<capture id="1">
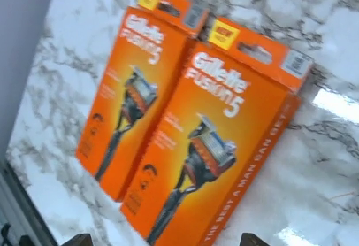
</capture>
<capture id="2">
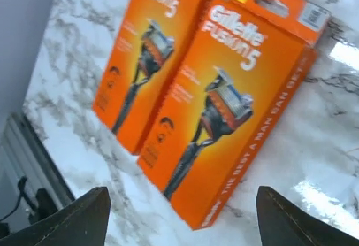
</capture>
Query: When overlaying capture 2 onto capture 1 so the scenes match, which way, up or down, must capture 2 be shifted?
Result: down
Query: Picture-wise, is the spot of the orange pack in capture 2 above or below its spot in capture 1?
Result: above
